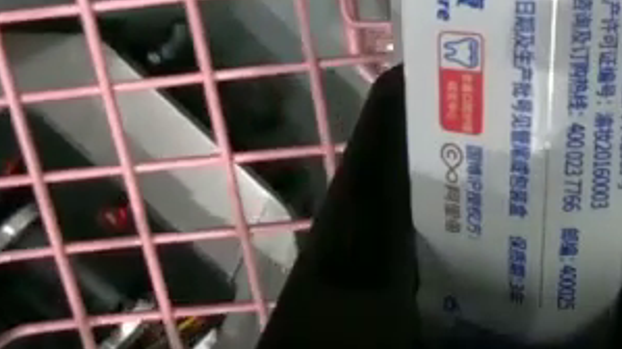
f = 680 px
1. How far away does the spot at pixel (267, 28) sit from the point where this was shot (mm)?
792 mm
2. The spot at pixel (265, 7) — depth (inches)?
31.1 in
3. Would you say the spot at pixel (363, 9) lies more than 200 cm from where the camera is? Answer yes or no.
No
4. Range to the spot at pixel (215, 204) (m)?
0.622 m
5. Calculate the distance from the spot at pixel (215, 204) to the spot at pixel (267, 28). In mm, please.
259 mm
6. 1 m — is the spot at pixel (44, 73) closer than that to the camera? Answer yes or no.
Yes
